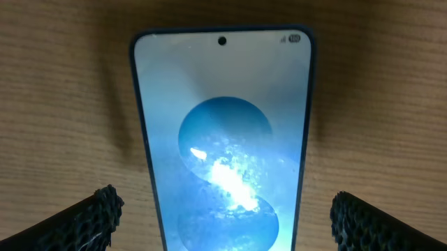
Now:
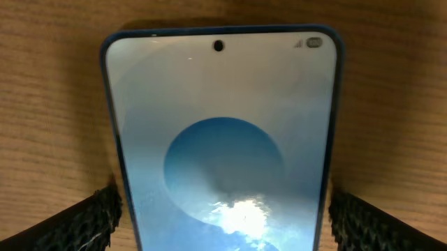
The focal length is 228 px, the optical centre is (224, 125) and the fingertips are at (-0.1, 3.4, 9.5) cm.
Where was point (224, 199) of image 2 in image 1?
[226, 162]
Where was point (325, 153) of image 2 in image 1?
[304, 125]
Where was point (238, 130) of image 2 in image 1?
[237, 106]
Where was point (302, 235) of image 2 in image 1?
[287, 189]
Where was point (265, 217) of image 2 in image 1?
[258, 177]
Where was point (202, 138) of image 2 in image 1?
[208, 113]
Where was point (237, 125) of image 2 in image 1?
[236, 102]
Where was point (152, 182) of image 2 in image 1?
[169, 149]
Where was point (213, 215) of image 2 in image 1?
[217, 174]
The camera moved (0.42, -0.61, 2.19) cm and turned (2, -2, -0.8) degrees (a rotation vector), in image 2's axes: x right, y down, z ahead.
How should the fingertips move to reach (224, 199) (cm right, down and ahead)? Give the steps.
In image 1: (226, 162)
Lens distortion: small
Without the rotation = (226, 162) rotated by (-2, 2, 0.8) degrees = (233, 170)
Shift in y = 170 − 199 = -29 px
Pixels from centre = 170 − 125 = 45 px
Depth = (focal length × move down − pixels from centre × move ahead) / shift = (228 × (-0.61) − 45 × 2.19) / (-29) = (-139.08 − 98.55) / (-29) = -237.63 / (-29) = 8.2 cm
Right of the camera = (x − centre x) × depth / focal length = (224 − 224) × 8.2 / 228 = 0.0 cm
Down from the camera = (y − centre y) × depth / focal length = (199 − 125) × 8.2 / 228 = 2.7 cm
From the fingertips = (right, down, depth) − fingertips = (0.0, 2.7, 8.2) − (-0.1, 3.4, 9.5) = (0.1, -0.7, -1.3) cm
Between the fingers? maybe
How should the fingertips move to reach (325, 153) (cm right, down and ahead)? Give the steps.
In image 1: (304, 125)
Lens distortion: small
Without the rotation = (304, 125) rotated by (-2, 2, 0.8) degrees = (313, 134)
Shift in y = 134 − 153 = -19 px
Pixels from centre = 134 − 125 = 9 px
Depth = (focal length × move down − pixels from centre × move ahead) / shift = (228 × (-0.61) − 9 × 2.19) / (-19) = (-139.08 − 19.71) / (-19) = -158.79 / (-19) = 8.4 cm
Right of the camera = (x − centre x) × depth / focal length = (325 − 224) × 8.4 / 228 = 3.7 cm
Down from the camera = (y − centre y) × depth / focal length = (153 − 125) × 8.4 / 228 = 1.0 cm
From the fingertips = (right, down, depth) − fingertips = (3.7, 1.0, 8.4) − (-0.1, 3.4, 9.5) = (3.8, -2.4, -1.1) cm
Between the fingers? no
